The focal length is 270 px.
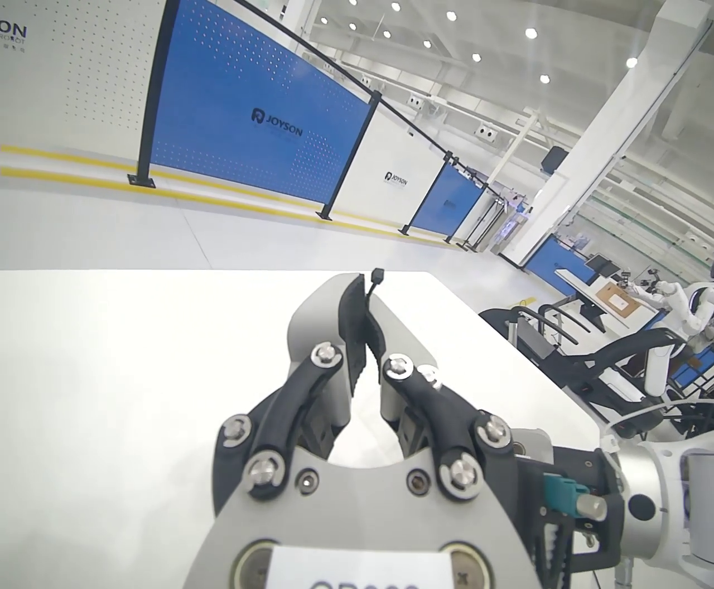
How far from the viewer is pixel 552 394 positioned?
0.59m

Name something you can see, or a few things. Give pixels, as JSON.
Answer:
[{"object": "black zip tie", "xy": [376, 278]}]

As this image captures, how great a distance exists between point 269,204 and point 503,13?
445.6 centimetres

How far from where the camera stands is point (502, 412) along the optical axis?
1.504 ft

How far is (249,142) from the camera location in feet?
5.83

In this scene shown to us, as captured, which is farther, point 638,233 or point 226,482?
point 638,233

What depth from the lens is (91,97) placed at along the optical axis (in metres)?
1.21

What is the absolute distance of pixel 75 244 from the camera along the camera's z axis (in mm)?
1035

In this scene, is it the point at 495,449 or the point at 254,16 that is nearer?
the point at 495,449

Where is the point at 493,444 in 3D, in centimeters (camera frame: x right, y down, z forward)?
(3.4, 3.9, 6.7)

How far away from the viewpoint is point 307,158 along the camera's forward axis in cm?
207.2

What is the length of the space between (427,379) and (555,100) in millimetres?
5994

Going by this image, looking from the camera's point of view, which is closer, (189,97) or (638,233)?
(189,97)

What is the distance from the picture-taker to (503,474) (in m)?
0.06

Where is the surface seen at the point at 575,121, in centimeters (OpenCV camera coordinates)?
(336.5, -273.3, 393.2)

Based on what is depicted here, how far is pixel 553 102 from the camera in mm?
4096

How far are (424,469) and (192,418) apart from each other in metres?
0.25

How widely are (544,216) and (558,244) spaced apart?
3.457ft
